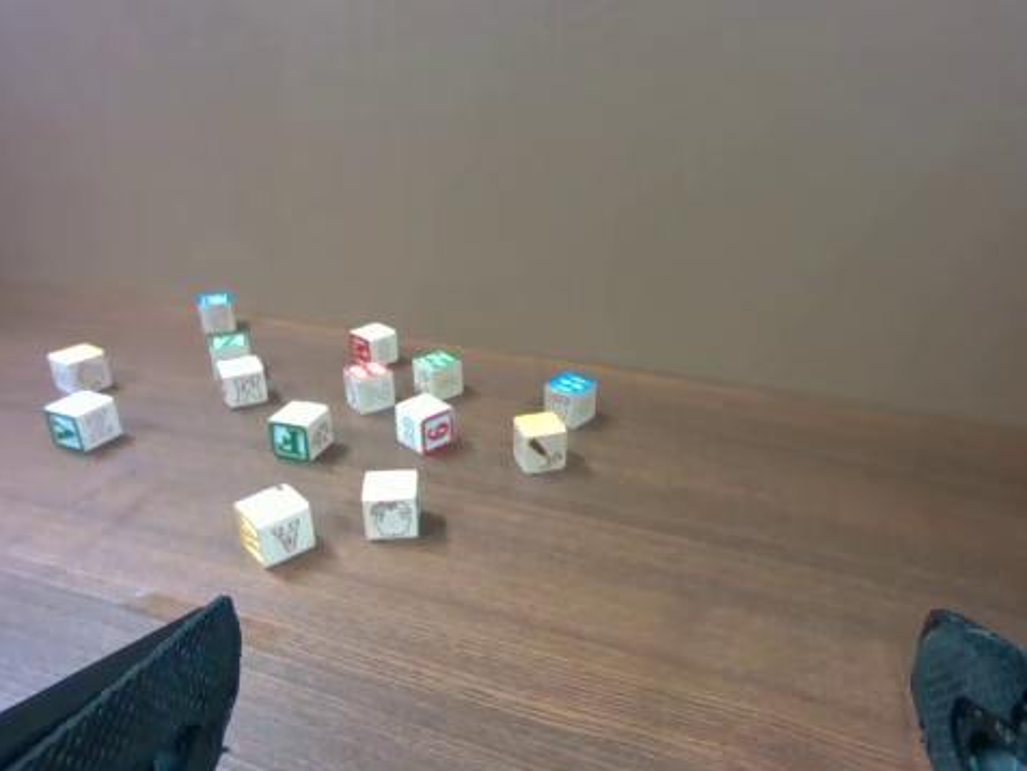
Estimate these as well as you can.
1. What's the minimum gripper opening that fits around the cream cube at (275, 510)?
38 millimeters
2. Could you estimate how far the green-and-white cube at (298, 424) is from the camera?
476 millimeters
